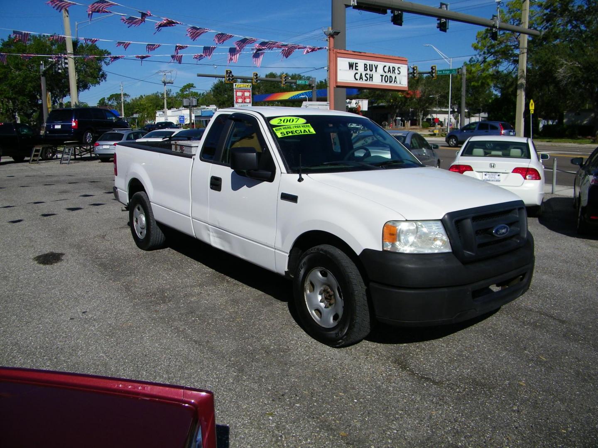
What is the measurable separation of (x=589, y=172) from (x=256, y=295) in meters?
5.97

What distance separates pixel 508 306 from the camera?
513 cm

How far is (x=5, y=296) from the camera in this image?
5.39 meters

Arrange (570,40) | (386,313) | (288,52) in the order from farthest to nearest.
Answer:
(570,40), (288,52), (386,313)

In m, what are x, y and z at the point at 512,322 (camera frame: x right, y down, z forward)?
(1.95, 0.90, 4.73)

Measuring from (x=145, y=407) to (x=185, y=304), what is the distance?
3283mm

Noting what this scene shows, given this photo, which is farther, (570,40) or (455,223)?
(570,40)

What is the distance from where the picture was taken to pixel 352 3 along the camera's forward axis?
46.7 feet

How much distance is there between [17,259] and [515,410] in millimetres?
6219

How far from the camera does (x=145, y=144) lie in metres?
7.54

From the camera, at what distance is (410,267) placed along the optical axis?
11.6 ft

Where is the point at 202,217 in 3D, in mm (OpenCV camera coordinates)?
(-1040, -65, 5574)

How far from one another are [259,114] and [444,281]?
2.55 m

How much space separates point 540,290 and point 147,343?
13.5 ft

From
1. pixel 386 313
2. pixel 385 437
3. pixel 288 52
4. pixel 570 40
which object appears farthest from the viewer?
pixel 570 40

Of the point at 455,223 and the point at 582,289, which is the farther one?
the point at 582,289

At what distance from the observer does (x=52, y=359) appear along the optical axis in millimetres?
3969

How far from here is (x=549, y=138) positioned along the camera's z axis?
4575 centimetres

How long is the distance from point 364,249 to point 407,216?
0.38m

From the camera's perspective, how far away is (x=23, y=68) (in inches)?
1752

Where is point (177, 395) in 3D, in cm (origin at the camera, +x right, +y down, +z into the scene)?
(-47, 66, 199)

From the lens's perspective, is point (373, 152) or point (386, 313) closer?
point (386, 313)

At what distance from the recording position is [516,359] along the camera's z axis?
13.2 ft
